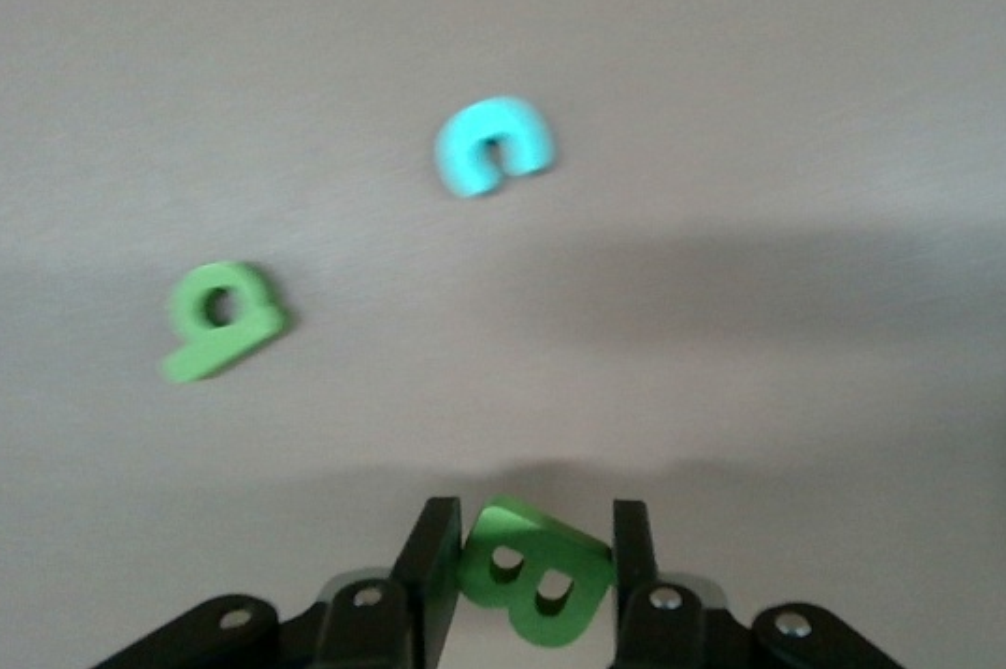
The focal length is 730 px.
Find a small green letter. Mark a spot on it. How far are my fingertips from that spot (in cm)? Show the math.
Where the fingertips would meet: pixel (534, 562), depth ≈ 16.4 cm
Small green letter: pixel (539, 542), depth ≈ 14.3 cm
Forward = object depth - fingertip depth = 14.3 - 16.4 = -2.1 cm
Right of the fingertips ≈ 0.2 cm
Down from the fingertips ≈ -1.2 cm
Straight-line distance = √(forward² + right² + down²) = √((-2.1)² + 0.2² + (-1.2)²) = 2.4 cm
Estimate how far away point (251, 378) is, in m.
0.185
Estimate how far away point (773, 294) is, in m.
0.184
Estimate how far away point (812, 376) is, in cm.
18.5
